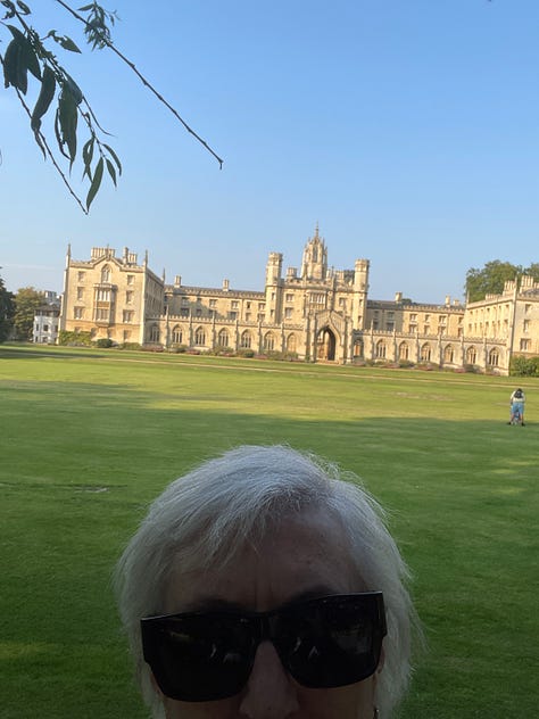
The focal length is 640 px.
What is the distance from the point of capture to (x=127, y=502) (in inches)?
288

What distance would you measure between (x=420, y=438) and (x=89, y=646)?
1153 centimetres

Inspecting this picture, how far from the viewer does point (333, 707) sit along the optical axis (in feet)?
4.74

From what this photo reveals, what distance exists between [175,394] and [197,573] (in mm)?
22276

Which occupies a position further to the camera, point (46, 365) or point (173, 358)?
point (173, 358)

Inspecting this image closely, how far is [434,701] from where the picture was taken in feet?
11.3

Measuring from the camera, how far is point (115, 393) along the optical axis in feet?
74.0

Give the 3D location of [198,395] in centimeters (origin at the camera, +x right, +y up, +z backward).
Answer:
(-263, -133, -2358)

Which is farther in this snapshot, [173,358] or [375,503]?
[173,358]

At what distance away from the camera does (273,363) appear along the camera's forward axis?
2468 inches

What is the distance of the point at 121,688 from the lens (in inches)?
137

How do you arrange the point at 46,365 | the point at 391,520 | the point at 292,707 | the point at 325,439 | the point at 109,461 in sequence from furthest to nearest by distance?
the point at 46,365 > the point at 325,439 > the point at 109,461 > the point at 391,520 > the point at 292,707

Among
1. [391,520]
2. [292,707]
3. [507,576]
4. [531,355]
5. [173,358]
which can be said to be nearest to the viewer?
[292,707]

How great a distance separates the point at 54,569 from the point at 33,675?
1578 millimetres

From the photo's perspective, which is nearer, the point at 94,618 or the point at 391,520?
the point at 94,618

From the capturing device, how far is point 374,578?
1.68 m

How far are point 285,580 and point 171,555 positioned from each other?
0.31 meters

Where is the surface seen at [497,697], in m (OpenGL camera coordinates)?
(1.26, -1.86, -3.50)

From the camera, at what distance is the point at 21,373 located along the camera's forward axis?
29.3 m

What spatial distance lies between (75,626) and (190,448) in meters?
7.15

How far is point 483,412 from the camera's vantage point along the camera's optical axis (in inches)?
942

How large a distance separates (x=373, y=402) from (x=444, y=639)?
849 inches

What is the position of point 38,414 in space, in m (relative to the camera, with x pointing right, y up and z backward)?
(-5.44, -1.30, -14.95)
